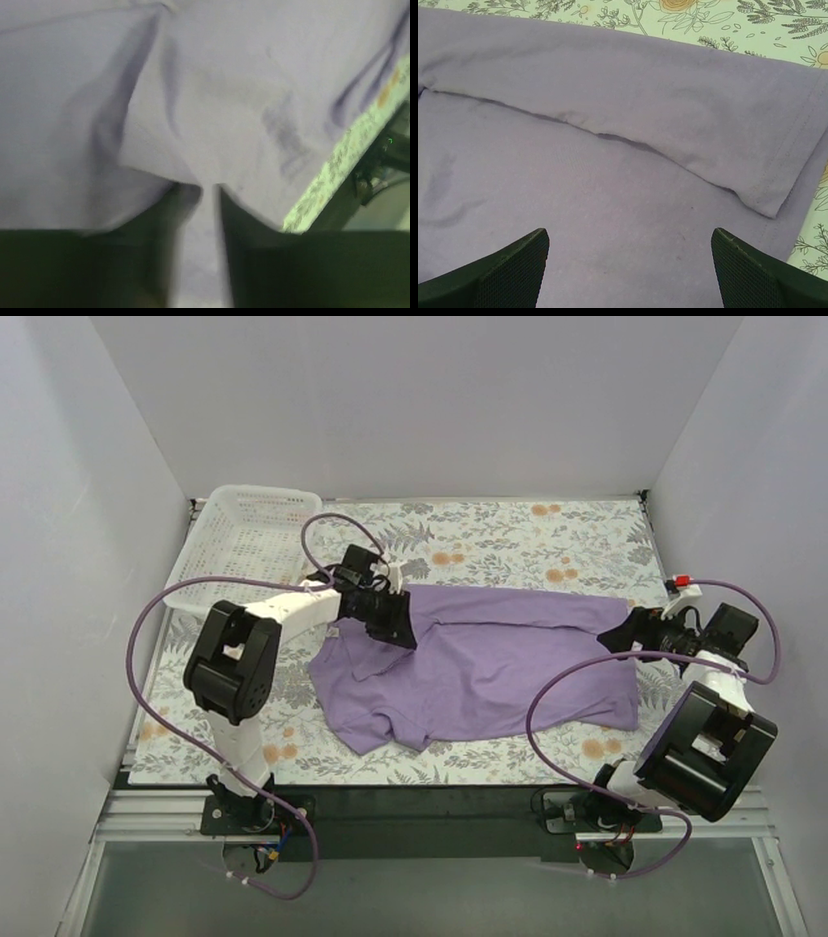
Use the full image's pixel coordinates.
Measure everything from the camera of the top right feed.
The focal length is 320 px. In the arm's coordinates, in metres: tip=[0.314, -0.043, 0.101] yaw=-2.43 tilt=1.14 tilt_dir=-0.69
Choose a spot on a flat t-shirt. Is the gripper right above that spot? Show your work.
Flat t-shirt: pixel (617, 159)
Going straight down, the gripper lands at: (674, 248)
Offset right in the picture ≈ -0.046 m
Offset up in the picture ≈ 0.074 m
Picture right, in the arm's axes = (cos(yaw), sin(yaw)) = (cos(-2.43), sin(-2.43)) = (-0.757, -0.653)
Picture up, in the arm's axes = (-sin(yaw), cos(yaw)) = (0.653, -0.757)
Move = offset right * picture right + offset up * picture up = -0.046 * (-0.757, -0.653) + 0.074 * (0.653, -0.757) = (0.083, -0.026) m
Goal = tip + move = (0.314, -0.043) + (0.083, -0.026) = (0.397, -0.069) m
Distance to move = sqrt(0.083^2 + (-0.026)^2) = 0.087 m
Lined up (within 0.02 m)? 0.087 >= 0.02, so no
